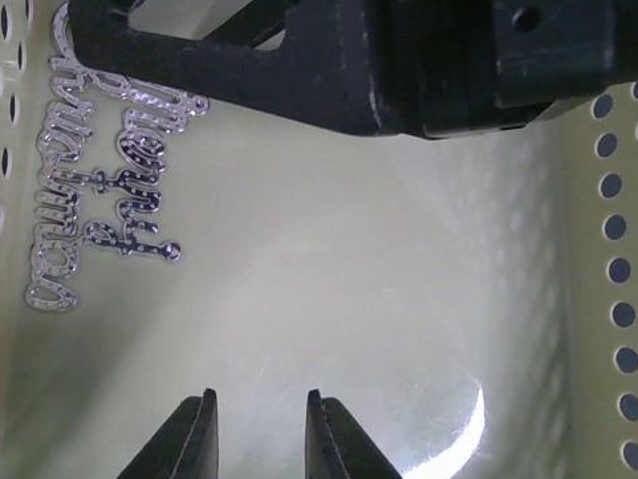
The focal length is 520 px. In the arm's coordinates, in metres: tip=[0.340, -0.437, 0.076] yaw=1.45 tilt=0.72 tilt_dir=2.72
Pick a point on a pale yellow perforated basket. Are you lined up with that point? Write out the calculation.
Pale yellow perforated basket: pixel (475, 288)
Spot straight below the gripper: (212, 403)
Error right in the picture ≈ 0.091 m
Error up in the picture ≈ 0.038 m
Picture right, in the arm's axes = (cos(yaw), sin(yaw)) = (cos(1.45), sin(1.45)) = (0.121, 0.993)
Picture up, in the arm's axes = (-sin(yaw), cos(yaw)) = (-0.993, 0.121)
Move = error right · picture right + error up · picture up = 0.091 · (0.121, 0.993) + 0.038 · (-0.993, 0.121) = (-0.027, 0.095) m
Goal = tip + move = (0.340, -0.437) + (-0.027, 0.095) = (0.313, -0.342) m
Length of the move = √((-0.027)² + 0.095²) = 0.099 m
Lined up (within 0.02 m)? 0.099 ≥ 0.02, so no
